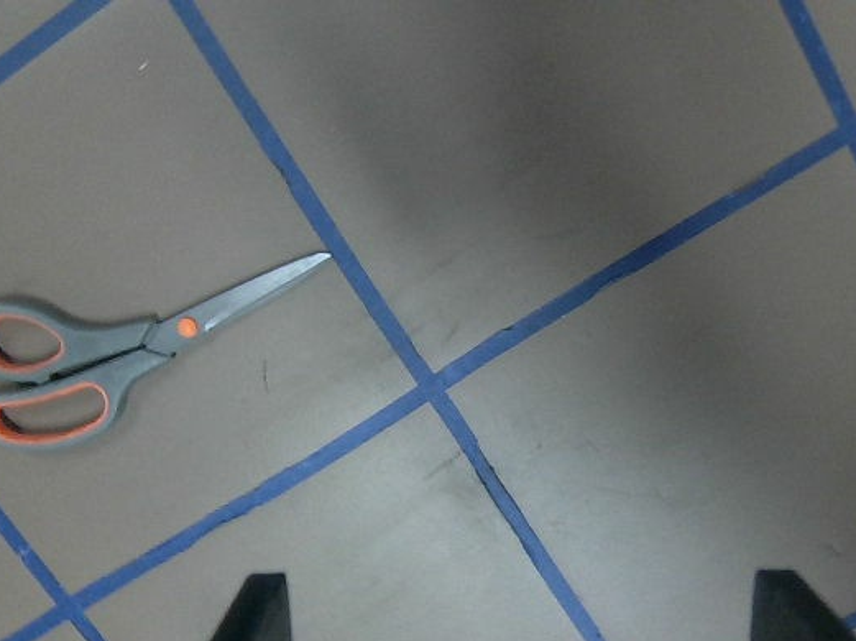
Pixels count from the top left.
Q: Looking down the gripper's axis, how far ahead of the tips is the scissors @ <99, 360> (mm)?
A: 235 millimetres
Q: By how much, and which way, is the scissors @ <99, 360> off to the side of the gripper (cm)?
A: left by 20 centimetres
